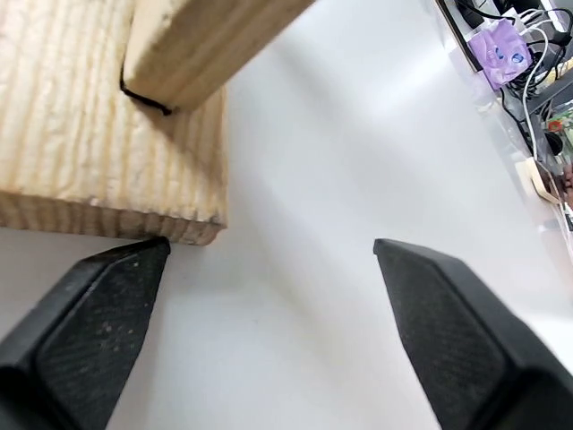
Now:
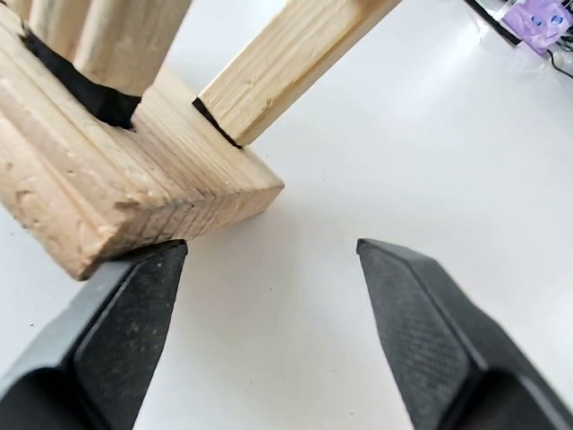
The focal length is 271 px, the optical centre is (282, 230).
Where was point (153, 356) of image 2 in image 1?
on the gripper
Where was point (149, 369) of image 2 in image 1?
on the gripper
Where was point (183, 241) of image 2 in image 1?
on the gripper
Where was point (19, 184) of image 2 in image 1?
out of view
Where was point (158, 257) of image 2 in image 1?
on the gripper
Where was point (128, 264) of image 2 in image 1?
on the gripper
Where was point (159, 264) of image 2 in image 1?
on the gripper
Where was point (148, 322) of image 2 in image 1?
on the gripper
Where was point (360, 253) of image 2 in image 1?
on the gripper
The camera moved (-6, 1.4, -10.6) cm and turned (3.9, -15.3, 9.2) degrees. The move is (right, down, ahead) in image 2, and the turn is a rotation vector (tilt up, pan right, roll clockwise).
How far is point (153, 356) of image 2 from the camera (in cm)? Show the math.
Same point in image 1: it moves with the camera, so can't triangulate
Estimated depth ≈ 7.6 cm
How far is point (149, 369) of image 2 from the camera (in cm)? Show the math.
Same point in image 1: it moves with the camera, so can't triangulate
Estimated depth ≈ 7.5 cm
